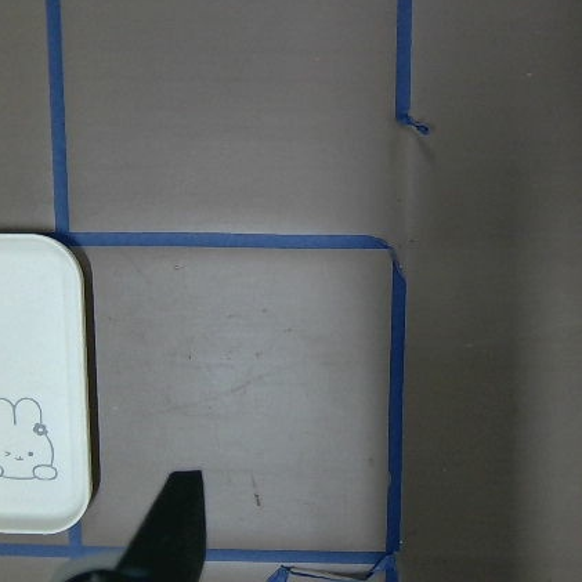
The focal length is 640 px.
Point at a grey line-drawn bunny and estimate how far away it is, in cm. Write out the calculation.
Location: (18, 451)
Edges: (17, 400), (17, 479)
Size in pixels = 479 − 400 = 79 px
Physical size ≈ 6.1 cm
Distance = focal length × physical size ÷ size in pixels = 640 × 6.1 ÷ 79 = 49.4 cm
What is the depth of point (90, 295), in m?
0.464
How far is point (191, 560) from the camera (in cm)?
13.3
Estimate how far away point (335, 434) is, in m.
0.474
